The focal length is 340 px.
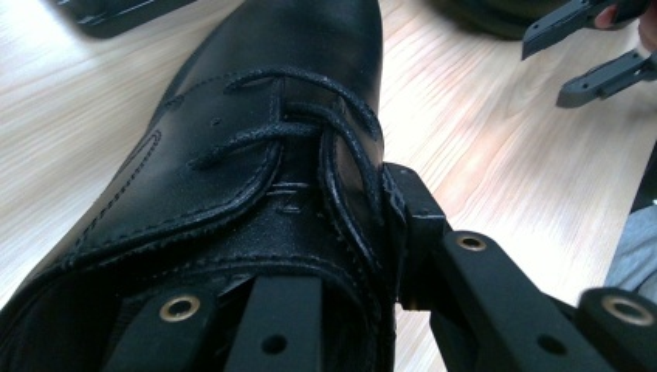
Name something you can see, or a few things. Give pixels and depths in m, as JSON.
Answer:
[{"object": "shoe", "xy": [256, 117], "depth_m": 0.090}]

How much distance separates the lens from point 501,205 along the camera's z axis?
0.24 meters

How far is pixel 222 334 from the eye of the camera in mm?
60

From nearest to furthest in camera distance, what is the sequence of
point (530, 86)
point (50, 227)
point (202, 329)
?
point (202, 329) < point (50, 227) < point (530, 86)

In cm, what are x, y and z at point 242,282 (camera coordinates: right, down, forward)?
(-1.6, 1.8, 6.4)

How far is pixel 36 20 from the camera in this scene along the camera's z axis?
0.627ft

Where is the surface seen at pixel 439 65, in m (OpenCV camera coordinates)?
(0.089, -0.097, 0.270)

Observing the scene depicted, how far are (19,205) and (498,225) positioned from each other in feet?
0.90

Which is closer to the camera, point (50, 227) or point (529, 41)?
point (50, 227)

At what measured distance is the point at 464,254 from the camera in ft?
0.23

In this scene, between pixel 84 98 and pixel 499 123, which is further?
pixel 499 123

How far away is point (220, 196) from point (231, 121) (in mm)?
27

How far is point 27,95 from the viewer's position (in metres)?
0.18

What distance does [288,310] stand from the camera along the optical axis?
56 mm

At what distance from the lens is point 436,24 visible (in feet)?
0.94

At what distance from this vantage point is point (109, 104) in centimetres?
18.6

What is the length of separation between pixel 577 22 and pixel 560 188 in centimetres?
11.8

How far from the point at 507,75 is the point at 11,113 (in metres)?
0.34
